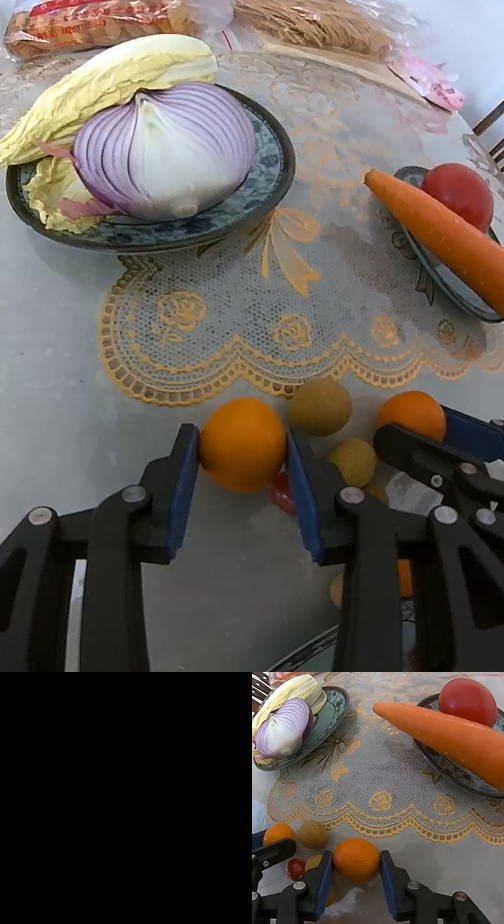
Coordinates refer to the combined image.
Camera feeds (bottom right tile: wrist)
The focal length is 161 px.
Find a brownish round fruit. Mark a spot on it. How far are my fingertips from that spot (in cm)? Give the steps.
Where the fingertips would meet: at (359, 858), depth ≈ 12.9 cm
Brownish round fruit: at (313, 834), depth ≈ 13.3 cm
Ahead = object depth - fingertip depth = 13.3 - 12.9 = 0.4 cm
Right of the fingertips ≈ -3.9 cm
Down from the fingertips ≈ -1.9 cm
Straight-line distance = √(ahead² + right² + down²) = √(0.4² + (-3.9)² + (-1.9)²) = 4.4 cm
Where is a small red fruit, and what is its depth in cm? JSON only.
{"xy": [296, 868], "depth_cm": 13.3}
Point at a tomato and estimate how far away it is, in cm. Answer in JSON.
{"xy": [467, 702], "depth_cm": 9.2}
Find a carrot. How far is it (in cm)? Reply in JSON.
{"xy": [475, 751], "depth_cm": 8.1}
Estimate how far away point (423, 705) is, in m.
0.145
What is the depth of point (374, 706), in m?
0.134
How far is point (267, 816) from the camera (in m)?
0.189
